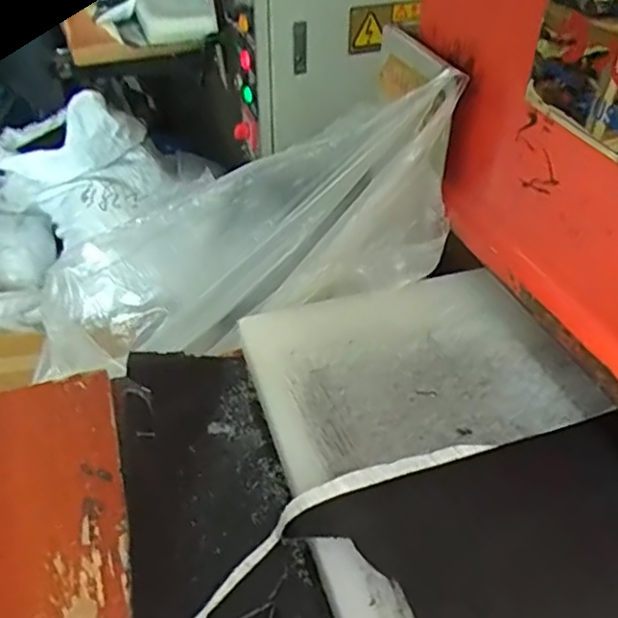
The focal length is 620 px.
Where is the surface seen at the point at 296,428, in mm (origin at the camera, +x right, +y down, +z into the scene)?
(-11, 104, 541)

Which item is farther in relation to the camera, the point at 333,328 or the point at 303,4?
the point at 303,4

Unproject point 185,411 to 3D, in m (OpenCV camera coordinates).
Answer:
(-0.114, 0.094, 0.574)

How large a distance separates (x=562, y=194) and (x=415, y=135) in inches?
6.39

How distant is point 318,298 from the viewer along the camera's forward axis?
0.659 meters

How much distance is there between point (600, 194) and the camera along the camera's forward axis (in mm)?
501

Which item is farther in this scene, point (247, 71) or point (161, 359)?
point (247, 71)

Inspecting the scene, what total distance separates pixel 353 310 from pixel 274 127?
61.4 cm

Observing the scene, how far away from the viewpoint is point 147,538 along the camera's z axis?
0.485m

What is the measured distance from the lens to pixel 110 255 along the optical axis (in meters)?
0.809

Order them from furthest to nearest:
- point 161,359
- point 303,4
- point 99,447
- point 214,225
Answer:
1. point 303,4
2. point 214,225
3. point 161,359
4. point 99,447

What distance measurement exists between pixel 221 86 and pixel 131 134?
0.766 ft

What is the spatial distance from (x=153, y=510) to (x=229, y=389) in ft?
0.468

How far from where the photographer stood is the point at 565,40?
19.26 inches

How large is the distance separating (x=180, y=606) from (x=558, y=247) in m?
0.430

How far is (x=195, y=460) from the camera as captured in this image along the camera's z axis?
0.543 metres

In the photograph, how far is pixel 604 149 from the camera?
1.585 feet

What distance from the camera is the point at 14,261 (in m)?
1.282

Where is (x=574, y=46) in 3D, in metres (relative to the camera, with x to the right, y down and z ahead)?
(0.206, -0.204, 0.484)

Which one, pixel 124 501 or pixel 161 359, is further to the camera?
pixel 161 359

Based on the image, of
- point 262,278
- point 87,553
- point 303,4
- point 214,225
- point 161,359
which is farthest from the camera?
point 303,4

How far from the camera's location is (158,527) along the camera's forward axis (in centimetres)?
49.2

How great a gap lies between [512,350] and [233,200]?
1.259 feet
